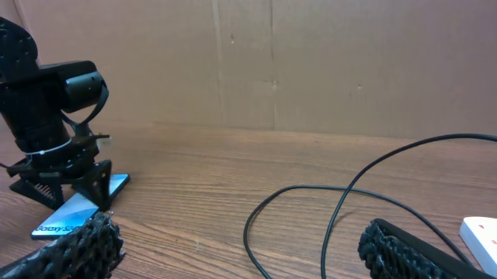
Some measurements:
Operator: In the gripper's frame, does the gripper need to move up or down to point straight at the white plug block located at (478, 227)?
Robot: down
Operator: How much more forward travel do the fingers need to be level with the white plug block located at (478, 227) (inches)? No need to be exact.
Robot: 6 inches
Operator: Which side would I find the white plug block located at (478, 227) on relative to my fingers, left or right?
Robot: right
